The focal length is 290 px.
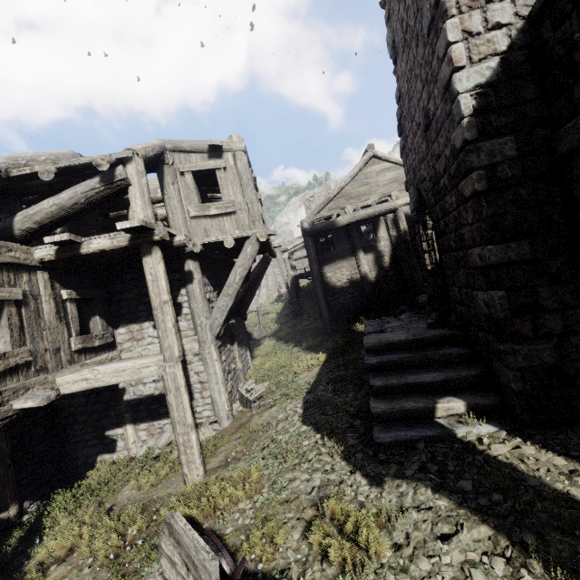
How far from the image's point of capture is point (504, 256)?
15.3 ft

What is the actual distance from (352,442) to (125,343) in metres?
6.62

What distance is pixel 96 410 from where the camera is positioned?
827 cm

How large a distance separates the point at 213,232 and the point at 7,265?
450cm

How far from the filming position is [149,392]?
26.9 feet

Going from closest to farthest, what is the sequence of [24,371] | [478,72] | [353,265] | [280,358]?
[478,72], [24,371], [280,358], [353,265]

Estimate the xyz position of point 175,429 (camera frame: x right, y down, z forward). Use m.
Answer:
(-2.38, 2.89, 6.02)

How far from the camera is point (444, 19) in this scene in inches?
189

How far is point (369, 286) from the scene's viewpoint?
15.9 metres

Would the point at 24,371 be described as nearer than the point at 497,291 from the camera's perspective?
No

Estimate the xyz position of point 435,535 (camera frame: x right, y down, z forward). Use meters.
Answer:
(1.79, 3.01, 3.56)

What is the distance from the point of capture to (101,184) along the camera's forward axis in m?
6.00

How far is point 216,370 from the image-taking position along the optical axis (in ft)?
27.1

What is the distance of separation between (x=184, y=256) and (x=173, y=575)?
6761 millimetres

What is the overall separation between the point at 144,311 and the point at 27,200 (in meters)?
6.63

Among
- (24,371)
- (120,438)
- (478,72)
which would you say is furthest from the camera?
(120,438)

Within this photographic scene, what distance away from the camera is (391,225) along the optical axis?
622 inches

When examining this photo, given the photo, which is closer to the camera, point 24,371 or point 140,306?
point 24,371

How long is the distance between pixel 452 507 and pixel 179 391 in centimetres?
504

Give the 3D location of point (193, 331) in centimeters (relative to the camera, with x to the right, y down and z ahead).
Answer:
(-278, 119, 834)

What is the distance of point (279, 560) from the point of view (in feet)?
12.6

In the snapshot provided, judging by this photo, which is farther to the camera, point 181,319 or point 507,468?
point 181,319

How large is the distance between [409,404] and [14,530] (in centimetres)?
931
